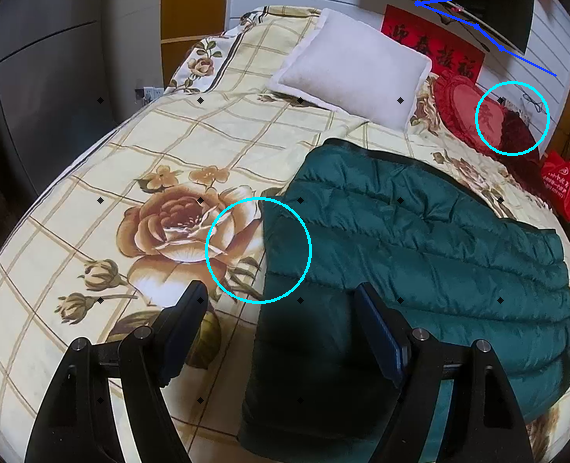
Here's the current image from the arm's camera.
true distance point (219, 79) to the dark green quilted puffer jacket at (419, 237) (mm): 699
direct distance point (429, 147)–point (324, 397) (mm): 585
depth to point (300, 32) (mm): 548
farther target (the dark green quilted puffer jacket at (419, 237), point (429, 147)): point (429, 147)
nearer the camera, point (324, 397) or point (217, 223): point (324, 397)
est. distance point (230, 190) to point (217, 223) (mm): 55
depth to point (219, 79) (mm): 592
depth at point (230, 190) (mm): 291
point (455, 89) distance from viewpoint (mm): 660
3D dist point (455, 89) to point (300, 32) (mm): 657
